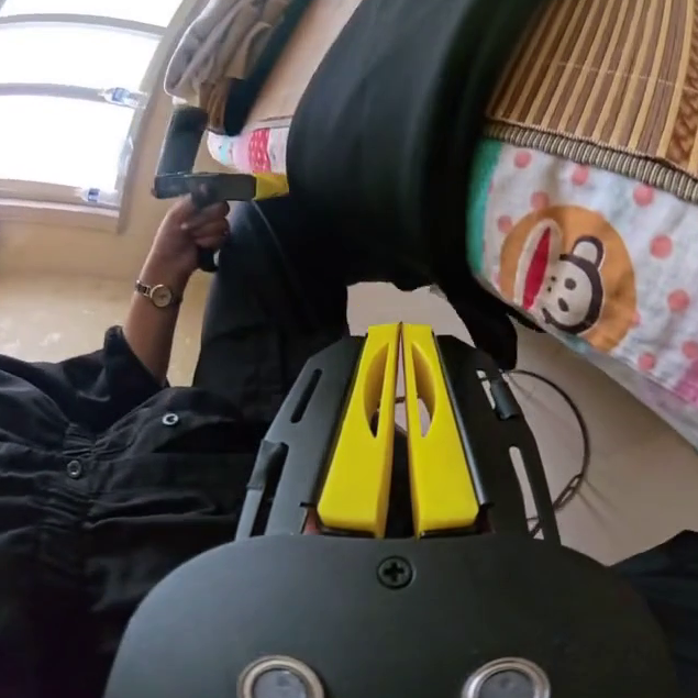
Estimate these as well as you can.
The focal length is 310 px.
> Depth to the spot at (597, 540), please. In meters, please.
0.529
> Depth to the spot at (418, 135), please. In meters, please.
0.144
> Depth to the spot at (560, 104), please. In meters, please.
0.096
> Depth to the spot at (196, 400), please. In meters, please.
0.309
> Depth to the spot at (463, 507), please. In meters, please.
0.059
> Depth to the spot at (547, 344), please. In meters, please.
0.704
